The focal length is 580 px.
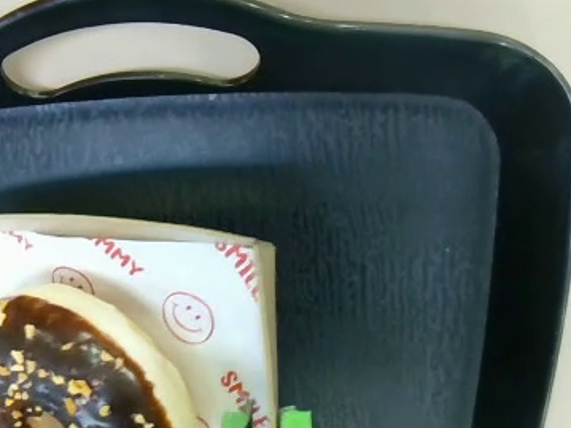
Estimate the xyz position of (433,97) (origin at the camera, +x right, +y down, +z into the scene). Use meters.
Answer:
(0.050, -0.040, 0.189)

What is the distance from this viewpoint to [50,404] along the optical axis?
14.6cm

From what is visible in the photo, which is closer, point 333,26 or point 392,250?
point 333,26

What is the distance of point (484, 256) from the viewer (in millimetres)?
200

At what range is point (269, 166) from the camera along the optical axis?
0.633ft

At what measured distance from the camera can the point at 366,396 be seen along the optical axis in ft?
0.69

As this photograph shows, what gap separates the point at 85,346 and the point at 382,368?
0.11 meters

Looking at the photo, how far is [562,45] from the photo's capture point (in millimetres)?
189

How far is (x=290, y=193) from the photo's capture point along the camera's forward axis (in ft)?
0.64

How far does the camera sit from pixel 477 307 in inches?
8.03

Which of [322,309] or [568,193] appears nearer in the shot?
[568,193]

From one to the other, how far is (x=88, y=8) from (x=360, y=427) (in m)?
0.18

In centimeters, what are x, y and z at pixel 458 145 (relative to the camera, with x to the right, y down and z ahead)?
(6.0, -2.5, 19.3)

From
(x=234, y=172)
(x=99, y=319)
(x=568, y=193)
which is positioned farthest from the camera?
(x=234, y=172)

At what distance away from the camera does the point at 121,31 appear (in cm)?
18.2

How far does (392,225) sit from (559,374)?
0.10 metres

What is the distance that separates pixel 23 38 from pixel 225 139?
0.242ft

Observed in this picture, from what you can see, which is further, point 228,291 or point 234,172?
point 234,172

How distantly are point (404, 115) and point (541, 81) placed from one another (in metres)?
0.05

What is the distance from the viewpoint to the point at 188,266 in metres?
0.15

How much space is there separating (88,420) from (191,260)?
0.05 m

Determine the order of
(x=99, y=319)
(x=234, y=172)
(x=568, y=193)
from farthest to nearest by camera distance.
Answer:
(x=234, y=172)
(x=568, y=193)
(x=99, y=319)

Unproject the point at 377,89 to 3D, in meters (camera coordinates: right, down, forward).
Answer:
(0.031, -0.042, 0.187)
